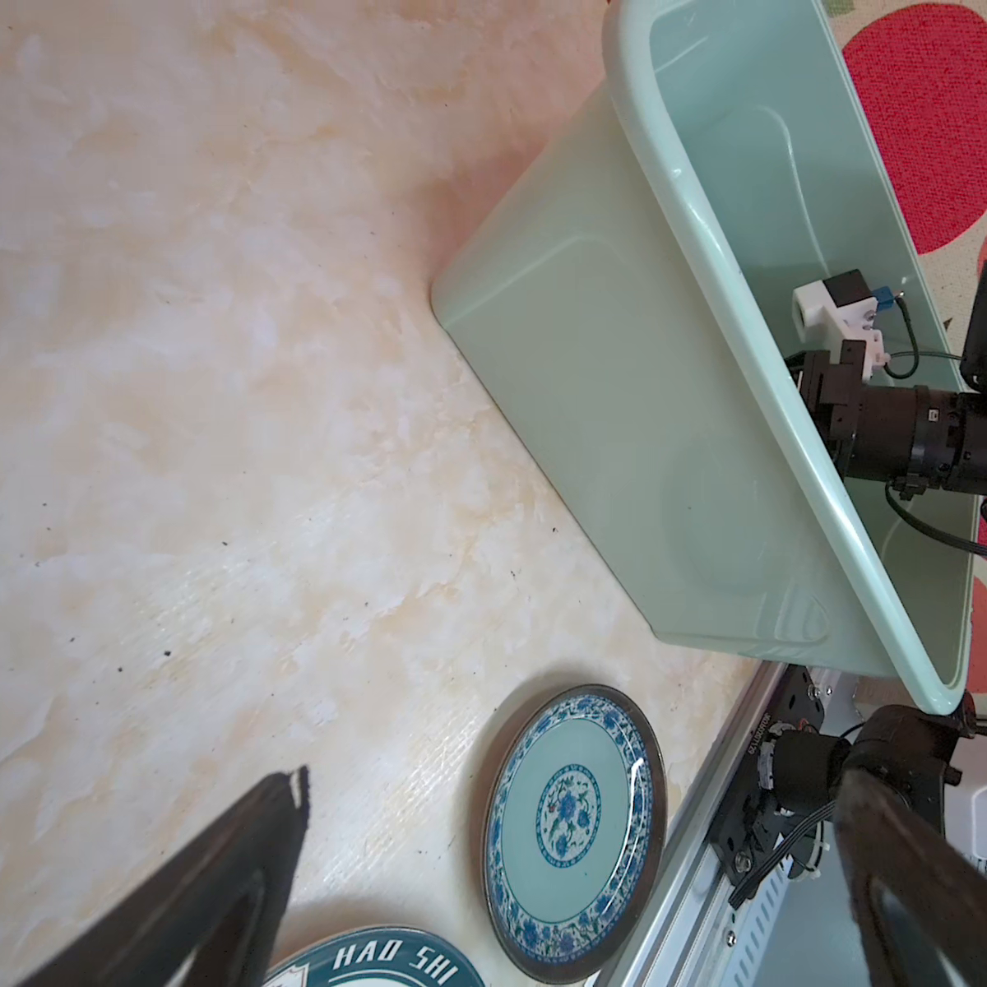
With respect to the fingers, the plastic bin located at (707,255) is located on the right.
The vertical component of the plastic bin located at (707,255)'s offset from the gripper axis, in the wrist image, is 6.7 centimeters up.
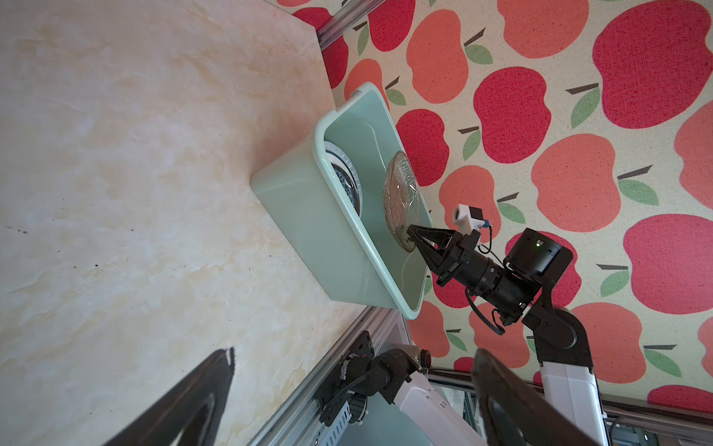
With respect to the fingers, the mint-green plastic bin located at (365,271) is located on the right.
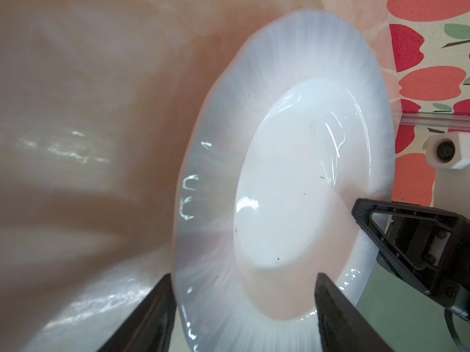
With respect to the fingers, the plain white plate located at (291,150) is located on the right.
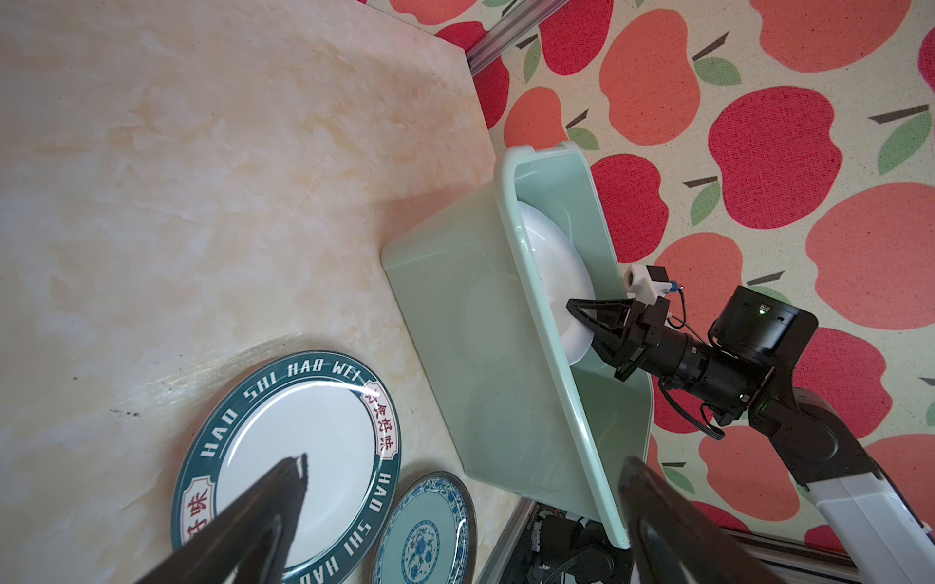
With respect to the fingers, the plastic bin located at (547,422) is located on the right.
